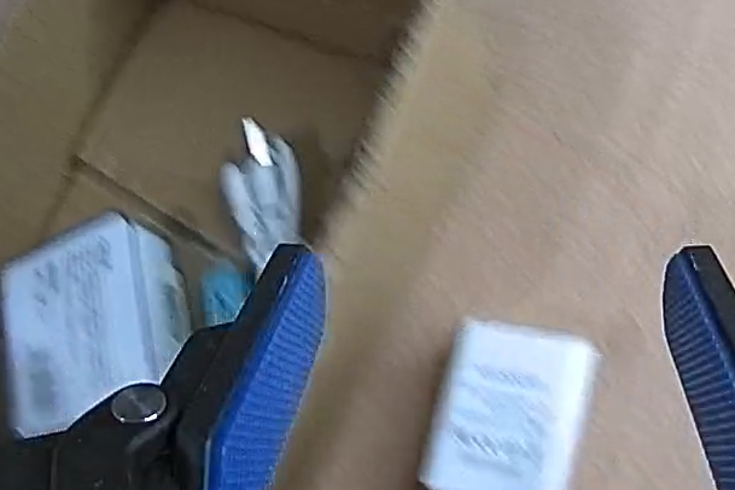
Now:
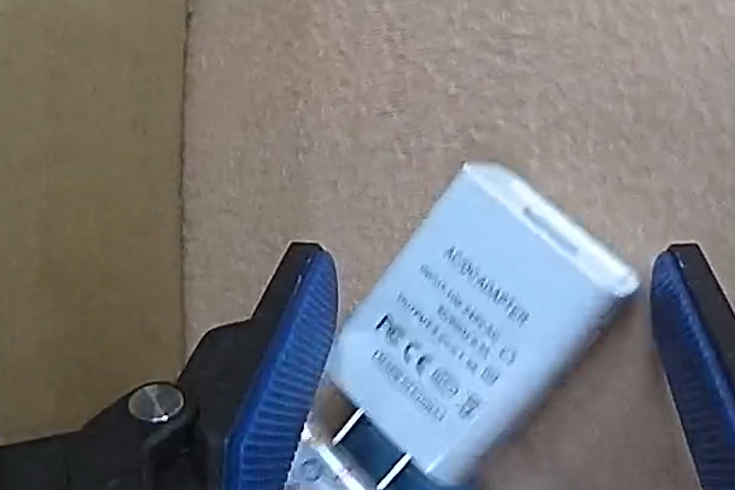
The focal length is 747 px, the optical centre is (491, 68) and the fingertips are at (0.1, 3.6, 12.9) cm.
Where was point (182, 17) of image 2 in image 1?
[450, 187]
